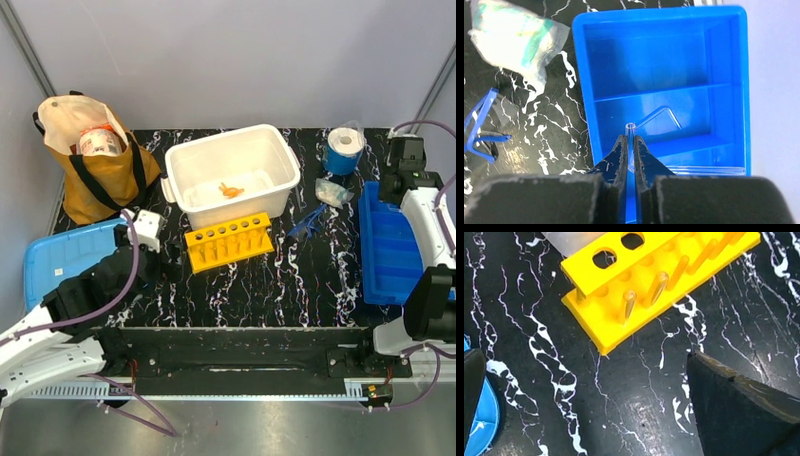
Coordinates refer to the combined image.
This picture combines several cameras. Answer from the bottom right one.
the yellow rack near (668,255) L/R of the fingertips = right
fingers to the yellow rack near (668,255) forward along the approach axis (metres) = 0.22
